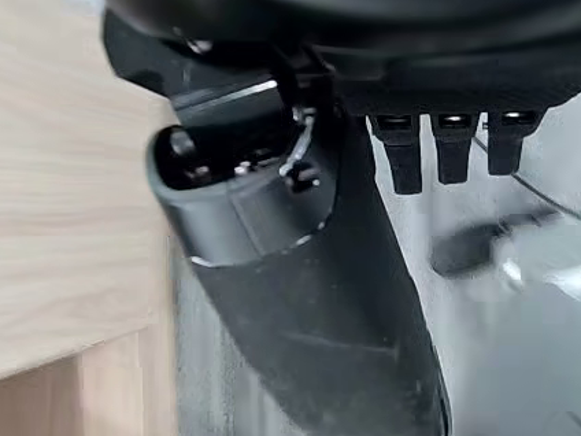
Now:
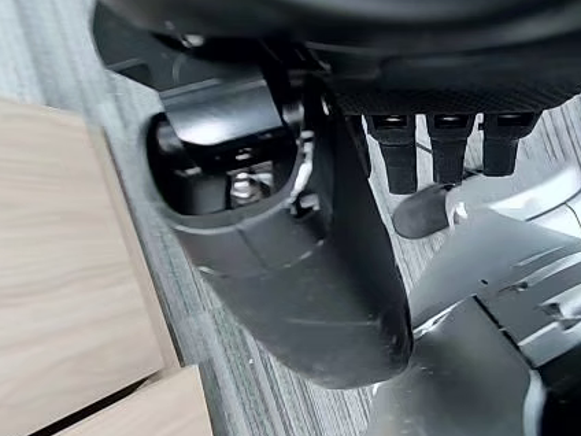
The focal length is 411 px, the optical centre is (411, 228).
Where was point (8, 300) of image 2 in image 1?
[26, 228]
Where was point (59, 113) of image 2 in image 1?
hidden
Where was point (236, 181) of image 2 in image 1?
moved
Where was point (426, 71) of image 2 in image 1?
on the gripper
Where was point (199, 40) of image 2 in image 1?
on the gripper
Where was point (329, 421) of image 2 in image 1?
hidden
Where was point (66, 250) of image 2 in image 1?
[95, 182]
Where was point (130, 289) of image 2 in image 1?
[145, 235]
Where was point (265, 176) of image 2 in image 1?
moved
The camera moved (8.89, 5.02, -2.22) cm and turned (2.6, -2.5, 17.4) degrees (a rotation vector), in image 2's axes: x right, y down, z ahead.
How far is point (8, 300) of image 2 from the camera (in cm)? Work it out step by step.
In image 1: (26, 228)
Lens distortion: small
With the camera's turn undone = (26, 228) rotated by (-2.6, 2.5, -17.4) degrees = (75, 355)
Parallax in x = 75 − 8 = 67 px
Pixels from centre = 75 − 411 = -336 px
Depth = (focal length × move right − pixels from centre × move ahead) / parallax = (411 × 8.89 − (-336) × (-2.22)) / 67 = (3653.79 − 745.92) / 67 = 2907.87 / 67 = 43.4 cm
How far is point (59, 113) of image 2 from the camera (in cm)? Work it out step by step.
In image 1: hidden, so can't triangulate
Estimated depth ≈ 55.2 cm
